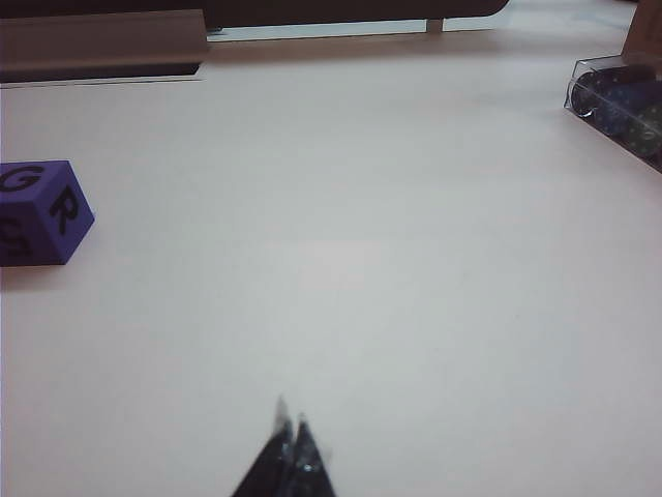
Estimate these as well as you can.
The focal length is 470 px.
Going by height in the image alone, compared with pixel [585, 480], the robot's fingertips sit higher.
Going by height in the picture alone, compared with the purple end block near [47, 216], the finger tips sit lower.
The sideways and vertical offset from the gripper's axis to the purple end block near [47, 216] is 18 cm left and 6 cm down.
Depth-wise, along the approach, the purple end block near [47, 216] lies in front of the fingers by 19 cm.
